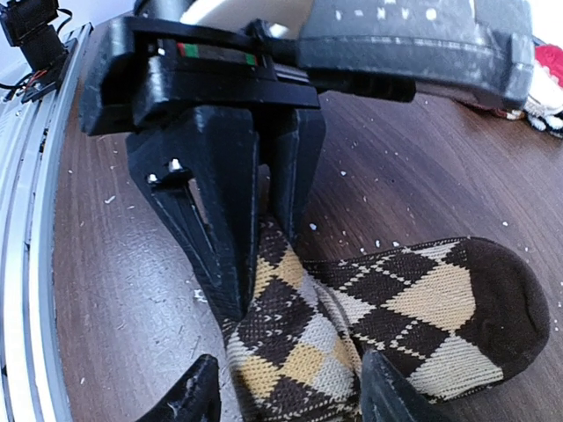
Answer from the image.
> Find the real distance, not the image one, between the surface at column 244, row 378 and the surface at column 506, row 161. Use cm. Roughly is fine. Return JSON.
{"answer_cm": 22}
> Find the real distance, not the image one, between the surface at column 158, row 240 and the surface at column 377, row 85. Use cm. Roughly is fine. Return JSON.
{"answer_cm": 14}
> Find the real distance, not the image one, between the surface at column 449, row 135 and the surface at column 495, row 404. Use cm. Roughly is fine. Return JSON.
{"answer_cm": 18}
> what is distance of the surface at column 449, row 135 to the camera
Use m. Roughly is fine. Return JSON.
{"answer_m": 0.19}
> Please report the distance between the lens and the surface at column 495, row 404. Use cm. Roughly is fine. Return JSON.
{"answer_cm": 10}
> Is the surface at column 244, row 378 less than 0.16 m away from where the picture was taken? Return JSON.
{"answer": true}
